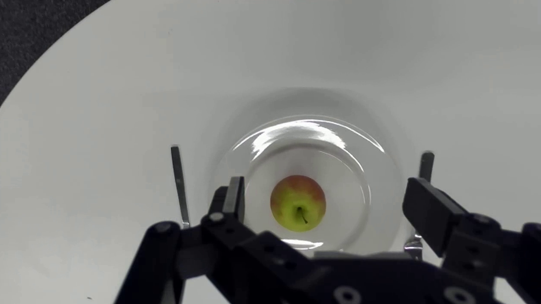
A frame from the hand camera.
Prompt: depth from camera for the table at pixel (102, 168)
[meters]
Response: Approximately 0.404 meters.

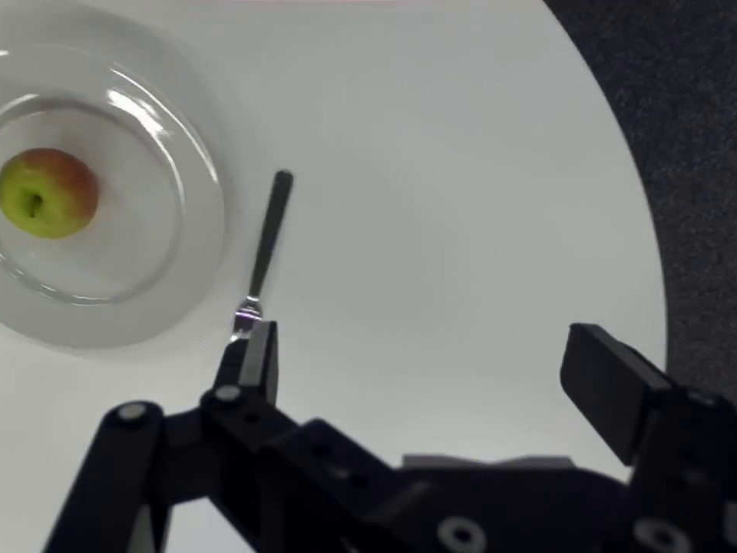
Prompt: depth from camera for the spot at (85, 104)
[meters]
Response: Approximately 0.392 meters.

